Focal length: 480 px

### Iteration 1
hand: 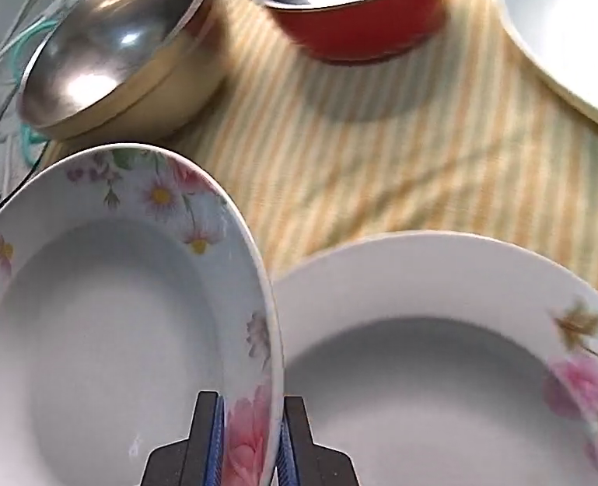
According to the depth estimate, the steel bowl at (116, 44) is 28 cm from the camera.
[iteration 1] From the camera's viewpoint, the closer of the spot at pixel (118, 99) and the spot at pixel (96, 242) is the spot at pixel (96, 242).

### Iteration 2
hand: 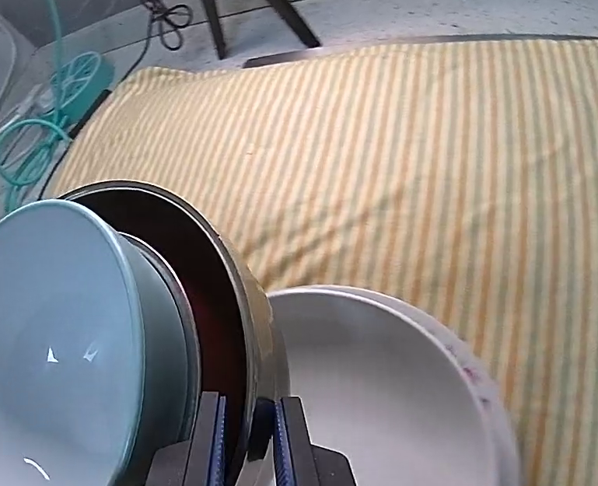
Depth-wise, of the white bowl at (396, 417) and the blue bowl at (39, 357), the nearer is the blue bowl.
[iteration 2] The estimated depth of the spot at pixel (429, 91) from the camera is 31 cm.
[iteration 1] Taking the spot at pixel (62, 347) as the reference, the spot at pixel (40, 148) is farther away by 23 cm.
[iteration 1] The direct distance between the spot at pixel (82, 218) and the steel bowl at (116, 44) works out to 17 cm.
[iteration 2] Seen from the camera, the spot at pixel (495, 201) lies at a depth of 26 cm.
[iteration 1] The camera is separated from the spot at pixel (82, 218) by 17 cm.
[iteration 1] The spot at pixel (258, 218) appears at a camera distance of 23 cm.
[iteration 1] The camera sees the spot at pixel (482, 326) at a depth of 15 cm.
